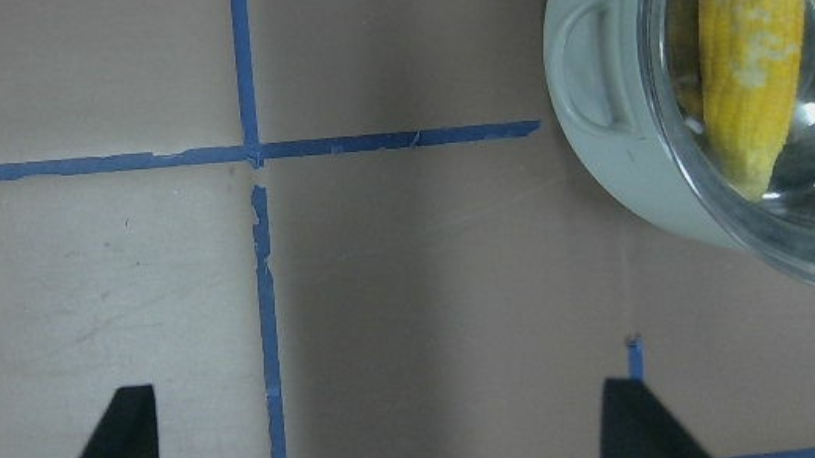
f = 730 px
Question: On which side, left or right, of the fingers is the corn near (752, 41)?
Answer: My answer: right.

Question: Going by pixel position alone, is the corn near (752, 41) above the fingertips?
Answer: Yes.

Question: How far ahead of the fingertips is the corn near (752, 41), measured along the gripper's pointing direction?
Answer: Estimated 8.9 inches.

